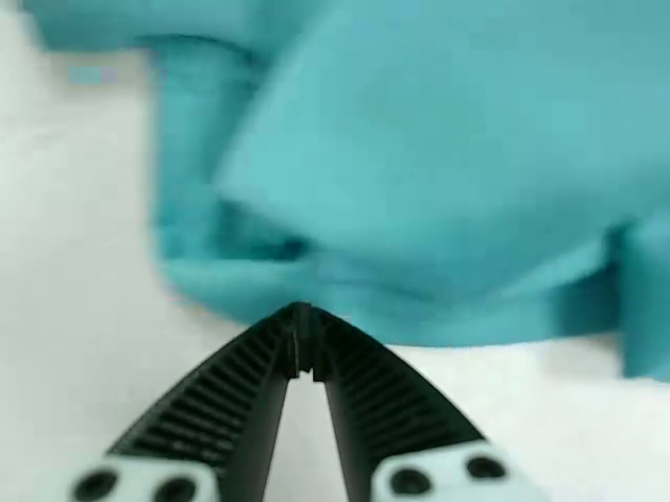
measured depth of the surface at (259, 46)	6 inches
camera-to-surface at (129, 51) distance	6 inches
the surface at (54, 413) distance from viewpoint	8 inches
